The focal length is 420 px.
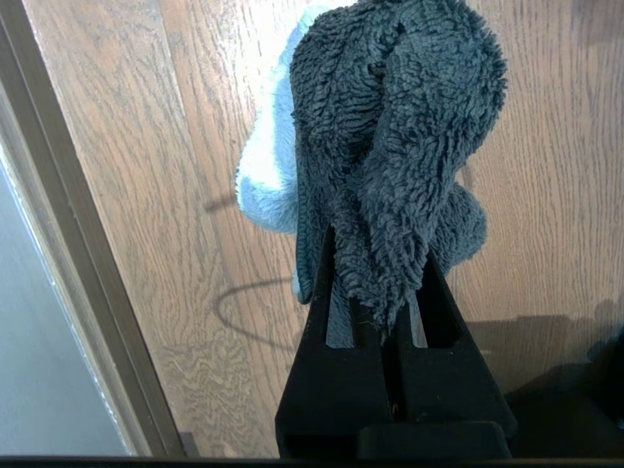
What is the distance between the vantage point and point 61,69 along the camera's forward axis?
17.11 inches

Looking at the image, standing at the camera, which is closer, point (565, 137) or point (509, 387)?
point (565, 137)

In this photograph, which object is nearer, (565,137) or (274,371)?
(565,137)

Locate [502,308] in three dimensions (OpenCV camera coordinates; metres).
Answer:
(0.230, 0.090, 0.492)

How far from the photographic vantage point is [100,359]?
0.500 meters

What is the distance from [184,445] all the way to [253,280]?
12.72 inches

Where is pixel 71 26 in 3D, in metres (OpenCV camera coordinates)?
(-0.231, -0.200, 0.416)

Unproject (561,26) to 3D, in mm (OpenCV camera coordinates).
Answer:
(229, -190, 370)

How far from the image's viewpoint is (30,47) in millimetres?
422

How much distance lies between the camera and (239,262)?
501 millimetres

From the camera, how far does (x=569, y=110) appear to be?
398 mm

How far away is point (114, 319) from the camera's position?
1.689 ft

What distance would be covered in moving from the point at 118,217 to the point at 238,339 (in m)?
0.208

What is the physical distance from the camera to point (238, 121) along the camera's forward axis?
0.435 m

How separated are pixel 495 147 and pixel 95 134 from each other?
0.421 meters

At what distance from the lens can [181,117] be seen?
44.0cm

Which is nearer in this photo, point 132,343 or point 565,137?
point 565,137

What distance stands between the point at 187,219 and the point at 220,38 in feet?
0.640

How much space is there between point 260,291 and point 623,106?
0.434 meters

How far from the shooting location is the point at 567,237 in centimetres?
44.9

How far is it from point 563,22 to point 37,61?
505mm
